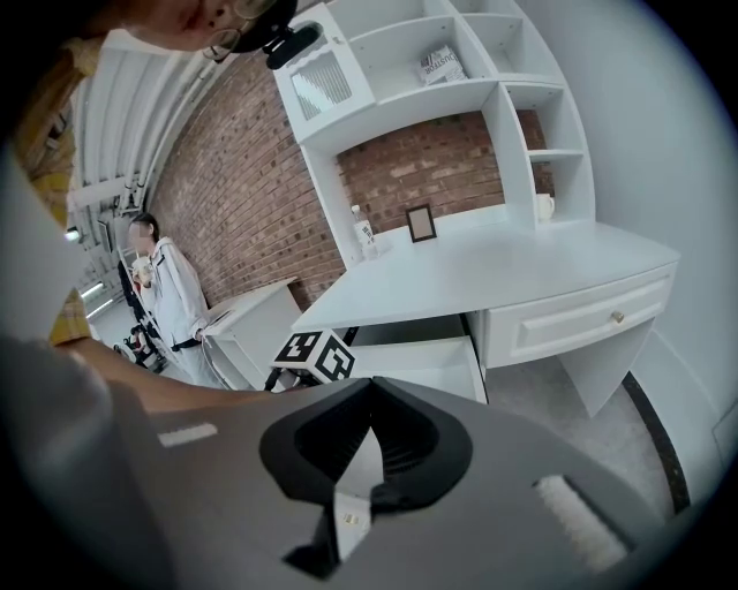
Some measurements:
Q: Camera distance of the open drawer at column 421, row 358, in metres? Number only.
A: 0.384
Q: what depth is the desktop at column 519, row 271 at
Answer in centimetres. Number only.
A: 27.6
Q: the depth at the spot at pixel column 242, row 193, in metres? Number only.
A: 0.936
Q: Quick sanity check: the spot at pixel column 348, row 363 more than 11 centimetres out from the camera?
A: yes
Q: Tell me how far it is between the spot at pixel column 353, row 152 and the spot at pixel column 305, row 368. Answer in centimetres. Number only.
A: 92.4
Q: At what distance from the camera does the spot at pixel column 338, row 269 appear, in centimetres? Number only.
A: 104.2
